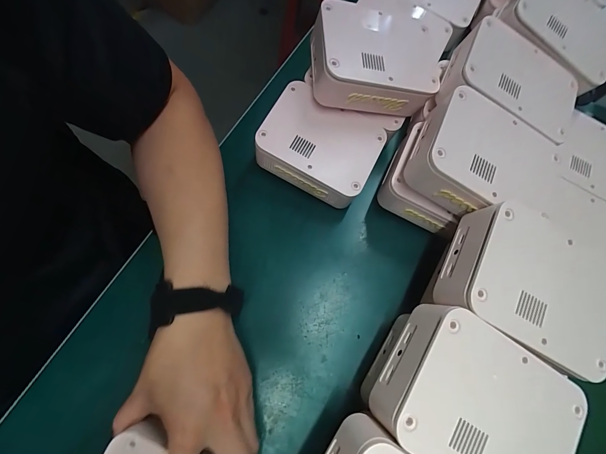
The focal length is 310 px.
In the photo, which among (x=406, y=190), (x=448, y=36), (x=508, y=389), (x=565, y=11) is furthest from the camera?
(x=448, y=36)

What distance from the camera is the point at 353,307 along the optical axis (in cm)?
33.4

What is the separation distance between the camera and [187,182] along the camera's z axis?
0.290 m

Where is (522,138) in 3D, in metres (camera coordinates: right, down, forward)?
(0.207, -0.083, 0.291)

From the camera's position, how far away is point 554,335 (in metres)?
0.225

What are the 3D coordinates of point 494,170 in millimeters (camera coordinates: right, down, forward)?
(166, -50, 269)

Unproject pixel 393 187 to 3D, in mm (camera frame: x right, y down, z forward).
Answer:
(93, -41, 317)

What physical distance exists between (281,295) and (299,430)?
13.1 cm

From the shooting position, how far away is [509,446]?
0.667 ft

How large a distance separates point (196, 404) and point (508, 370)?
8.71 inches

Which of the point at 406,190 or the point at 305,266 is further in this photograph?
the point at 305,266

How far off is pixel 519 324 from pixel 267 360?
0.738 ft

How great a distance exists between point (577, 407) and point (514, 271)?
0.334ft

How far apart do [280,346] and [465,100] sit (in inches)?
11.68

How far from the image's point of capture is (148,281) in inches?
13.24

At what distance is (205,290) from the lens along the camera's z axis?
259mm

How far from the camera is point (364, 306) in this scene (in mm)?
334

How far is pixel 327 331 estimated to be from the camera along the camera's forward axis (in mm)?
324

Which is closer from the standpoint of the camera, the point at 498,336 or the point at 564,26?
the point at 498,336

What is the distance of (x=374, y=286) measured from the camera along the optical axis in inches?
13.44

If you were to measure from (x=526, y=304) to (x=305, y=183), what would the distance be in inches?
8.86

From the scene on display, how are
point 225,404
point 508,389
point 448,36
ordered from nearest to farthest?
1. point 508,389
2. point 225,404
3. point 448,36

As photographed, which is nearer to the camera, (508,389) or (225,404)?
(508,389)
